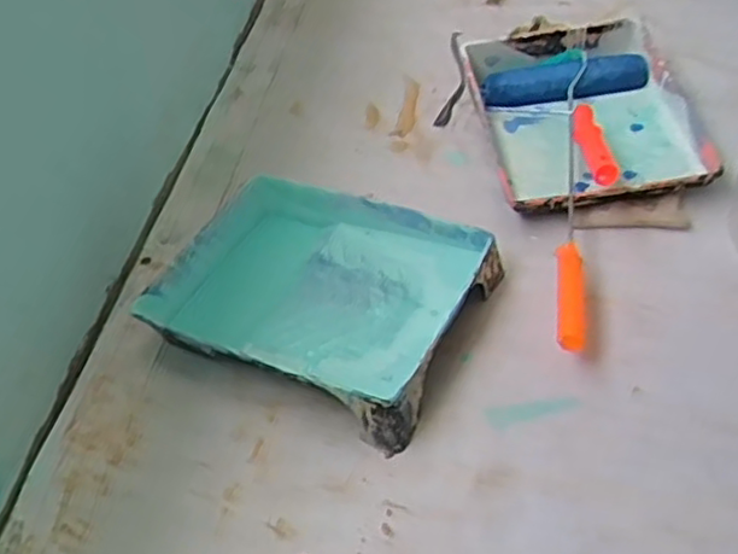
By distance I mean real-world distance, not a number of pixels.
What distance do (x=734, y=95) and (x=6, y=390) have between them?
950mm

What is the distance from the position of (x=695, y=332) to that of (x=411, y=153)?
456 millimetres

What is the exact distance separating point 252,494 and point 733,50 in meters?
0.94

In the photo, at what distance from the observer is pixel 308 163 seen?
1119mm

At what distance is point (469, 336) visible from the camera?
2.807 feet

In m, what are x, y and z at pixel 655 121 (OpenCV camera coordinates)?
(0.379, -0.206, 1.036)

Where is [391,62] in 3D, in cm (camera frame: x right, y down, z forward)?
(3.4, -32.6, 119.5)

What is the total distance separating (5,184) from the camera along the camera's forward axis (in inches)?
34.26

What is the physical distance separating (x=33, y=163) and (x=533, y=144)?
61.9 centimetres

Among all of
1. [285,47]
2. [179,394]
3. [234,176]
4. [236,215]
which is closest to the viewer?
[179,394]

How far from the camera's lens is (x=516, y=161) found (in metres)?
1.01

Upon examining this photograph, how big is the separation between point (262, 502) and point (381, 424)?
139 millimetres

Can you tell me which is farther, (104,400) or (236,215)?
(236,215)

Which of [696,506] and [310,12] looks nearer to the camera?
[696,506]

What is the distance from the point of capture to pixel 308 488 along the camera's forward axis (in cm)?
76.2

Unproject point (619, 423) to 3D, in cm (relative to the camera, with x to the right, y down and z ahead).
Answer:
(24.3, 14.2, 75.9)

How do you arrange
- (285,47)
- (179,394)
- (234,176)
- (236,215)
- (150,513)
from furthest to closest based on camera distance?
(285,47) → (234,176) → (236,215) → (179,394) → (150,513)

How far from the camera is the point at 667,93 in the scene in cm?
104.3

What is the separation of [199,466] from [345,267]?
0.903ft

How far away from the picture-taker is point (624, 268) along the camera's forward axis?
90.0cm

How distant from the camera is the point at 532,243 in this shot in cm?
94.0

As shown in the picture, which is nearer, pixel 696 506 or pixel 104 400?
pixel 696 506

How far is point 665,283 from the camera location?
0.88 metres
